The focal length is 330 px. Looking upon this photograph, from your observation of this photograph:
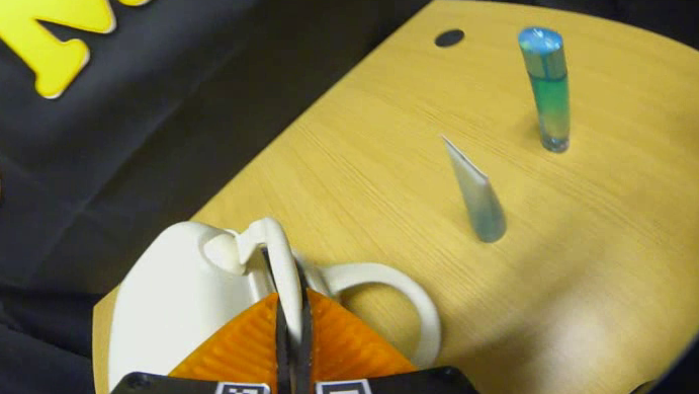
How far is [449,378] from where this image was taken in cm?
7.6

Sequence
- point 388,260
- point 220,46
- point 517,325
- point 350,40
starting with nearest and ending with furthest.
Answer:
point 517,325
point 388,260
point 220,46
point 350,40

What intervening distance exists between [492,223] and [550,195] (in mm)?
88

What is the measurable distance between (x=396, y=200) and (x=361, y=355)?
268 millimetres

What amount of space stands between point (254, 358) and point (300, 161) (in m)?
0.406

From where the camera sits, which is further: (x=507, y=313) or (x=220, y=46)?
(x=220, y=46)

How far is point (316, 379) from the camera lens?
84mm

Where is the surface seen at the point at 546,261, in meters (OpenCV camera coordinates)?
(0.171, 0.067, 0.233)

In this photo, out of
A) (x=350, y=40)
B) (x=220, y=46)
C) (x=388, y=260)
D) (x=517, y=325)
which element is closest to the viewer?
(x=517, y=325)

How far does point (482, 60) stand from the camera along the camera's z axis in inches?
15.84

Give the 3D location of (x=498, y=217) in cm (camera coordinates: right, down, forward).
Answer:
(11.7, 2.1, 23.2)

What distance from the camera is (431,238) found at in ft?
1.013

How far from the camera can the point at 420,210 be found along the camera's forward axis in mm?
334

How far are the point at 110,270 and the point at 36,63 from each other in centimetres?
46.9

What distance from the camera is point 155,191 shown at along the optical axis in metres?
0.468

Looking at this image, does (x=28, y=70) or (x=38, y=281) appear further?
(x=38, y=281)

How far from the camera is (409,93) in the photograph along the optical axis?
0.441 m

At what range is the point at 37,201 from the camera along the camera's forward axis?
35.3cm

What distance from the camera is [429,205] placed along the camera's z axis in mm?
331

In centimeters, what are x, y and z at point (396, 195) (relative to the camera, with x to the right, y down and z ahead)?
(5.3, -0.1, 36.0)

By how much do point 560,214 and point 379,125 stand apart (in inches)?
11.01

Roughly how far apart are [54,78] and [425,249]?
1.798 feet

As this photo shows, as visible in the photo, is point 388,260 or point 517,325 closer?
point 517,325
